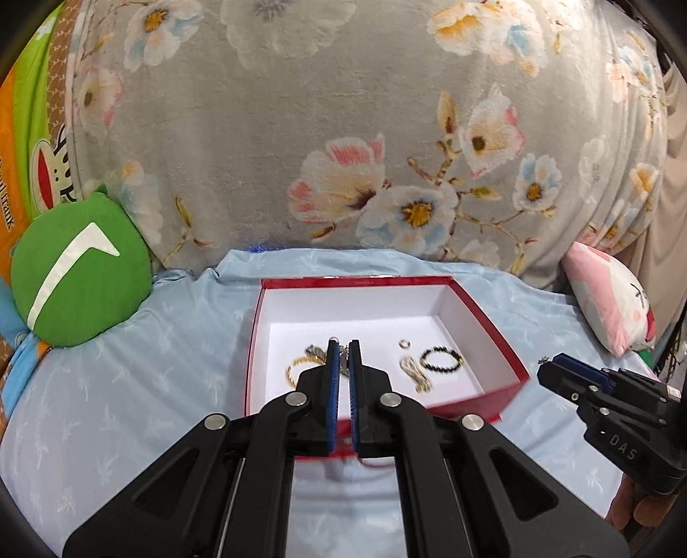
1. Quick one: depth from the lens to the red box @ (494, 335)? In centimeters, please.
32.9
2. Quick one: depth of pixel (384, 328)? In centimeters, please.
45.2
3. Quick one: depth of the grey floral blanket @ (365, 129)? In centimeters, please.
39.5
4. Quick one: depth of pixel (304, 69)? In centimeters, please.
31.5
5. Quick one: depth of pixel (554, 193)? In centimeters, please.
48.1
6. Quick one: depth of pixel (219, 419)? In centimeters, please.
6.5
